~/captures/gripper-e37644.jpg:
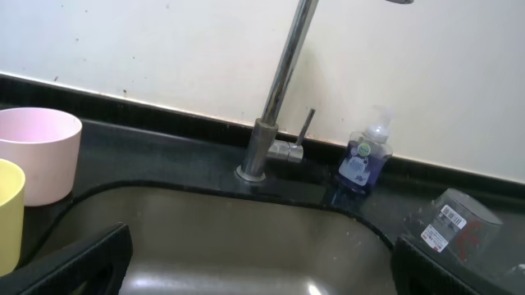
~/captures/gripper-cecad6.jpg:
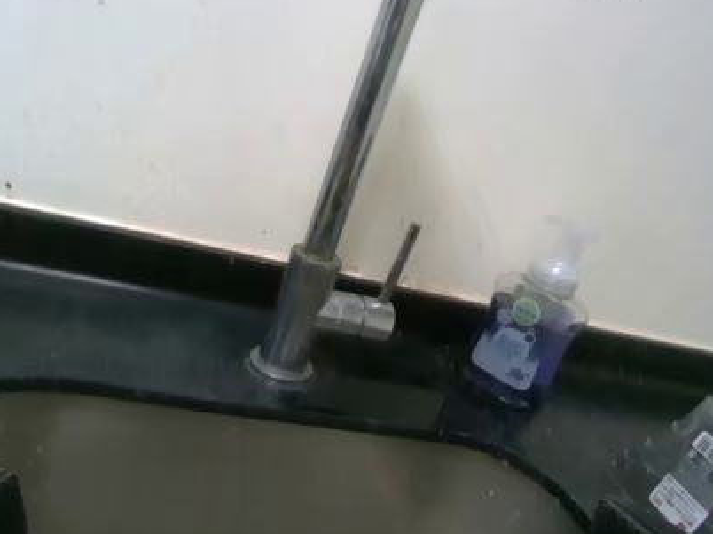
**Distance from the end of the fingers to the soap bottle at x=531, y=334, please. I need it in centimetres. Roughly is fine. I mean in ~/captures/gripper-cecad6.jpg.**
My estimate: 42 cm.

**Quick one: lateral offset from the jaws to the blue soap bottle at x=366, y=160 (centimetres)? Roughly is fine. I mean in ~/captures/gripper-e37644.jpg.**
Roughly 18 cm right for the blue soap bottle at x=366, y=160.

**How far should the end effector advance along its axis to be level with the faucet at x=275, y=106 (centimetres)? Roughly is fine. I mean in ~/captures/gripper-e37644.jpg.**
Something like 29 cm.

